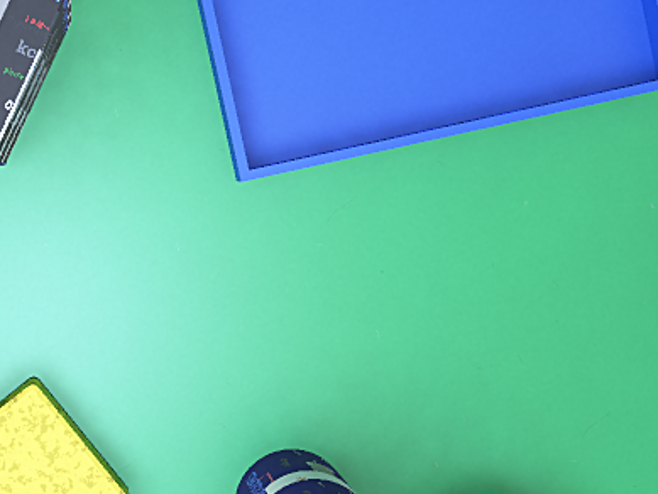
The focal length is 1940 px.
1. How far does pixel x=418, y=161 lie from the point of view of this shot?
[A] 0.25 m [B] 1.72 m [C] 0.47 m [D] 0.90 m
[D]
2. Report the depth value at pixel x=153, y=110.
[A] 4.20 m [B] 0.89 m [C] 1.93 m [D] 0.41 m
[B]
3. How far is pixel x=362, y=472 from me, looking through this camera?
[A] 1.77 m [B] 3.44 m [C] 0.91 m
[C]
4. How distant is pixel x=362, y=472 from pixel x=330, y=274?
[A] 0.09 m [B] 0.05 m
[A]
